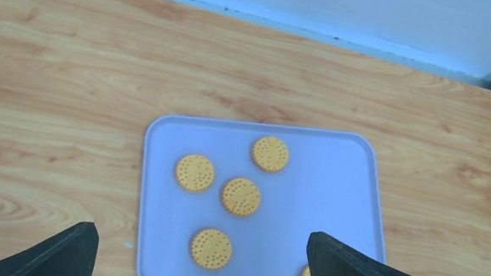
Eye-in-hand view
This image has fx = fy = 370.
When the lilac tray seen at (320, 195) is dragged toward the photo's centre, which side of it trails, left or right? right
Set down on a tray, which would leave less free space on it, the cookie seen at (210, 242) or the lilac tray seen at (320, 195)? the lilac tray
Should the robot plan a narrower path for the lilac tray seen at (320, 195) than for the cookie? no
